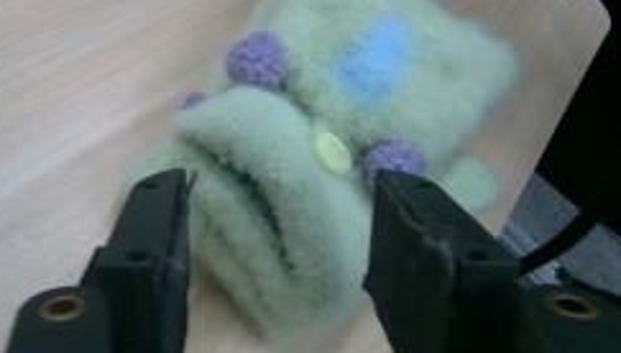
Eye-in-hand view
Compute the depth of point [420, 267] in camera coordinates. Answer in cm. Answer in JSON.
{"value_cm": 8.1}
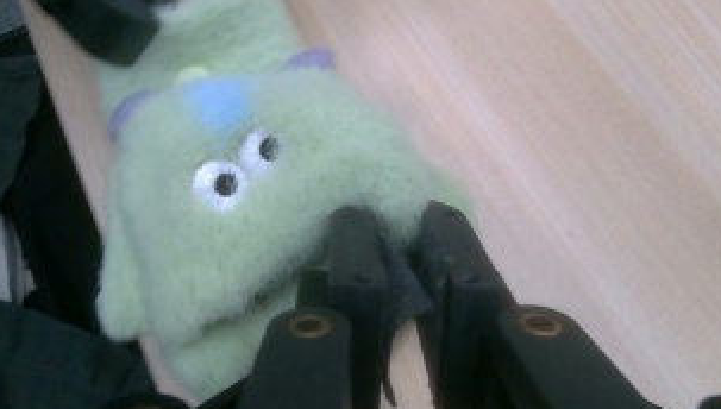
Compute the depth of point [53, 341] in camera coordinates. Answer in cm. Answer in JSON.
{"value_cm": 25.5}
